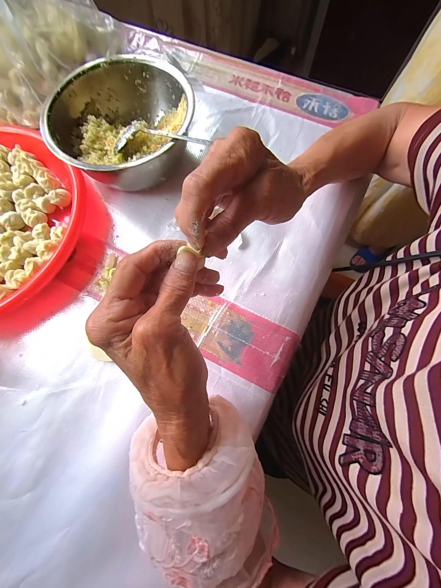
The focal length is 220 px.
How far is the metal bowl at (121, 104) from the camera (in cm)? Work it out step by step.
Edge pixels: (39, 117), (193, 117)
Actual size: about 21.4 cm
Size in pixels = 193 - 39 = 154 px
Distance from the camera = focal length * actual size / size in pixels = 220 * 21.4 / 154 = 30.6 cm
